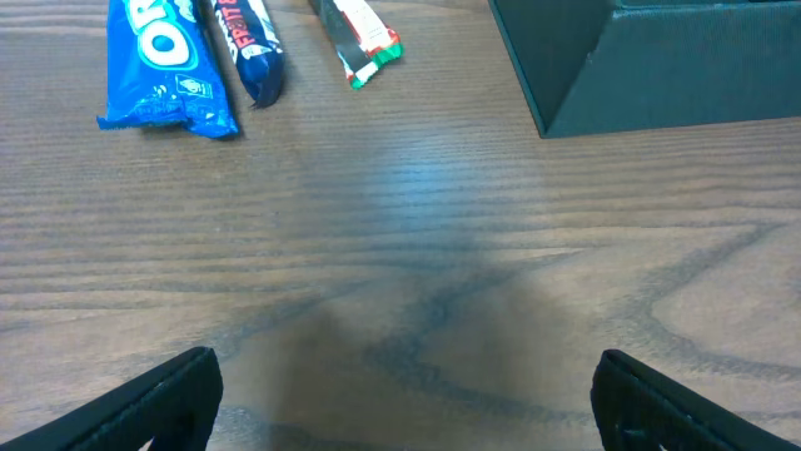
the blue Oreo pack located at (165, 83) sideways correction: left by 114 mm
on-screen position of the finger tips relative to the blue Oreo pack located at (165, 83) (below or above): below
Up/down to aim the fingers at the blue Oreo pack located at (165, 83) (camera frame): up
